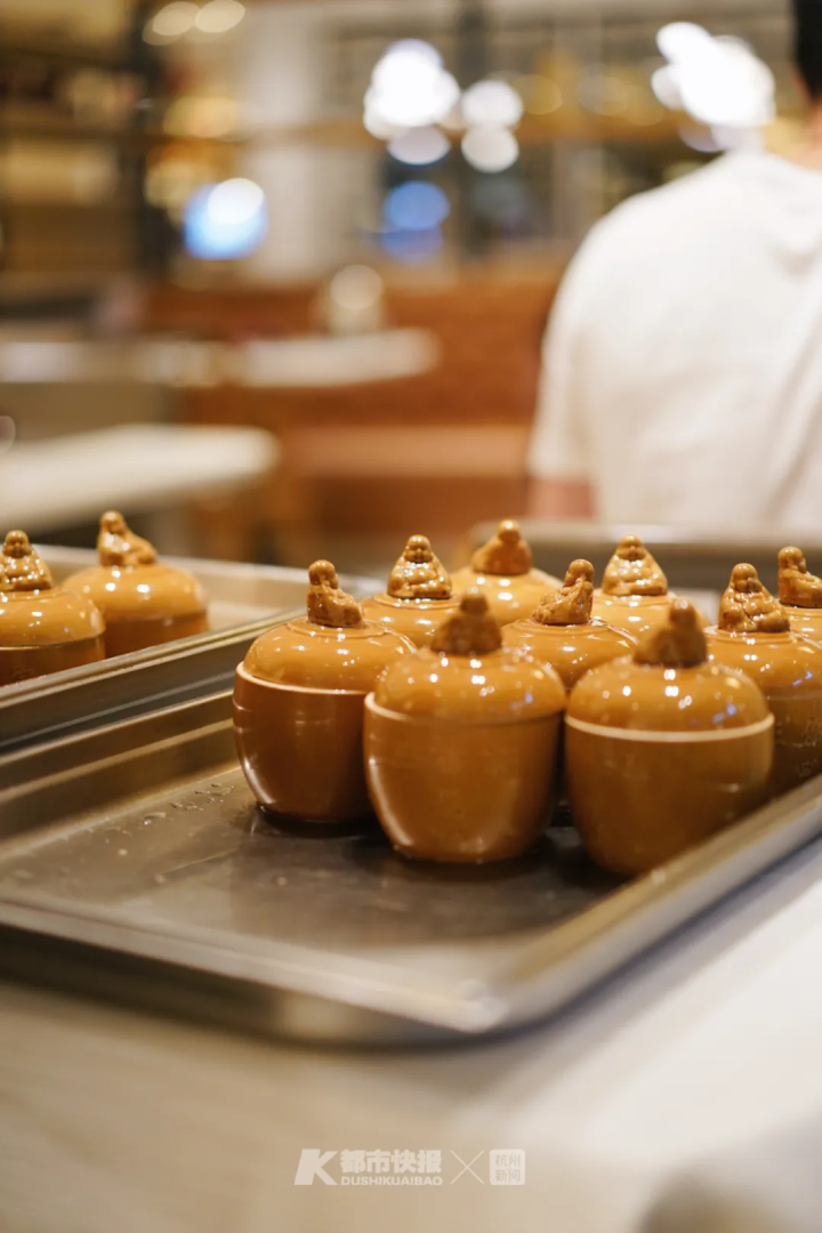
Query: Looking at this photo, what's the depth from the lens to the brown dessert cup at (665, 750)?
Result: About 90.1 cm from the camera.
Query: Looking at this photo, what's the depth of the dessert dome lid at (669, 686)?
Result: About 90.6 cm from the camera.
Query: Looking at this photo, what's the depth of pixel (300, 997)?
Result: About 80.7 cm from the camera.
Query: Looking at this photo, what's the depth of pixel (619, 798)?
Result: About 91.0 cm from the camera.
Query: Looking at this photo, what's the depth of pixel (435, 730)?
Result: About 90.6 cm from the camera.
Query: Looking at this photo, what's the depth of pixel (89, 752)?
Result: About 102.5 cm from the camera.
